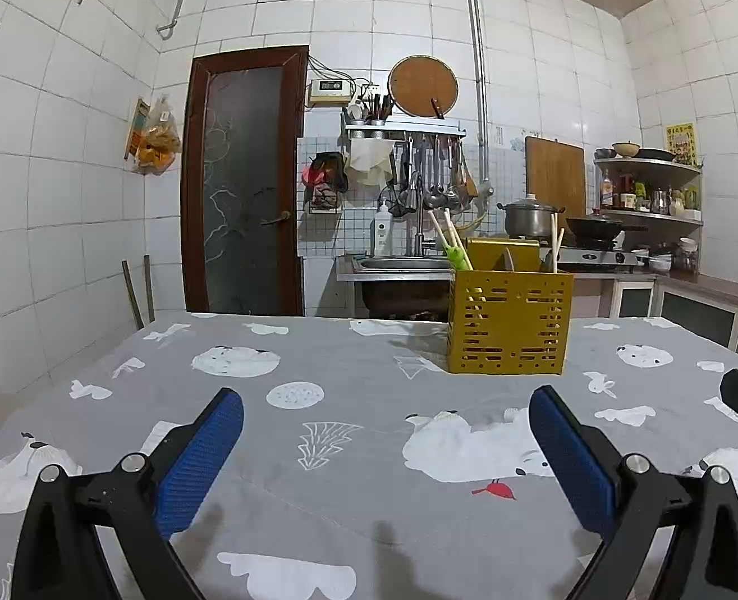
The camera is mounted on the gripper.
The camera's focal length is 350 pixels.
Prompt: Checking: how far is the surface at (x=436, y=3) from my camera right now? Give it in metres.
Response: 1.421

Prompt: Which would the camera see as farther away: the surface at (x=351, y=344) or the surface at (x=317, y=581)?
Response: surface at (x=351, y=344)

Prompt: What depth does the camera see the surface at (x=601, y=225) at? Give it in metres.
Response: 1.355

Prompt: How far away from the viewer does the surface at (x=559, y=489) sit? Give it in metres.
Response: 0.198

